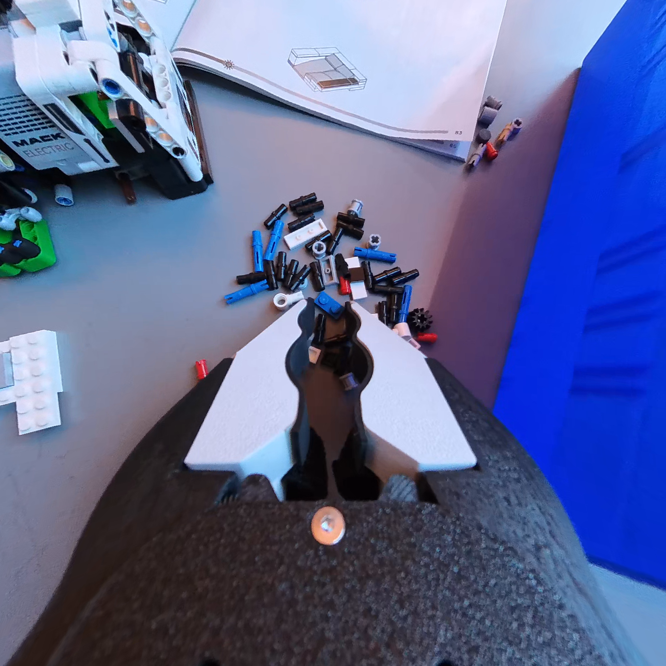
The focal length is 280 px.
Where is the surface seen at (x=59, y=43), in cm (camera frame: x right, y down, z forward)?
(-9.7, -10.2, 9.9)

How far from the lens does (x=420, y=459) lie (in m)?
0.06

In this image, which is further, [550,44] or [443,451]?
[550,44]

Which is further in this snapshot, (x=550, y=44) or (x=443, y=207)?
(x=550, y=44)

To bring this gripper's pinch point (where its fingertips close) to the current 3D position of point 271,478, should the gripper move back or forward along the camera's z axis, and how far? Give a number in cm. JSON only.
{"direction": "back", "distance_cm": 8.2}

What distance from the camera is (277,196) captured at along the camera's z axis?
16.4 centimetres

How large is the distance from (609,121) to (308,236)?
0.508ft

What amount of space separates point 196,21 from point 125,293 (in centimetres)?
16.8

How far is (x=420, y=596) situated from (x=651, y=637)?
0.650ft

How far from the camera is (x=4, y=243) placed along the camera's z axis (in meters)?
0.14

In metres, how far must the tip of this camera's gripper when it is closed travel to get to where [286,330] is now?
0.05

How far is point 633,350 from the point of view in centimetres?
8.2

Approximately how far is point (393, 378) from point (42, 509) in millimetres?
177

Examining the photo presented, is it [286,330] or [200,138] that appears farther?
[200,138]

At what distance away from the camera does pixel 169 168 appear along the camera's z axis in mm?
140

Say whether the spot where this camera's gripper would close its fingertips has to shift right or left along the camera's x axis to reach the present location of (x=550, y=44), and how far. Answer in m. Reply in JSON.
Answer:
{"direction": "right", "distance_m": 0.148}

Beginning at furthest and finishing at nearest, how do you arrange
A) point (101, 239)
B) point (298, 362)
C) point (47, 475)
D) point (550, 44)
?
point (550, 44)
point (101, 239)
point (47, 475)
point (298, 362)

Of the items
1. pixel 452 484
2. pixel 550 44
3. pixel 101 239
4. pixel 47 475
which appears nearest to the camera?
pixel 452 484

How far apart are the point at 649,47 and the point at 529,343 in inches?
5.48

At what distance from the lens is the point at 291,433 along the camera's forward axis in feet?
0.23

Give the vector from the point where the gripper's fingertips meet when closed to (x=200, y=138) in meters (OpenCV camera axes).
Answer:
(-0.074, -0.095, 0.006)

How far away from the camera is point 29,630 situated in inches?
4.89

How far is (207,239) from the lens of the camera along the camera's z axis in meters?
0.16

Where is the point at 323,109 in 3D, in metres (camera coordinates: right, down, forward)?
(-0.006, -0.136, 0.169)

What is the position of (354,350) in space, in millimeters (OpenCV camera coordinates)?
(8, 7, 106)

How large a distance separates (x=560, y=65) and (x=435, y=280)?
0.583 ft

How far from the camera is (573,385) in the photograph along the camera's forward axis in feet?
0.33
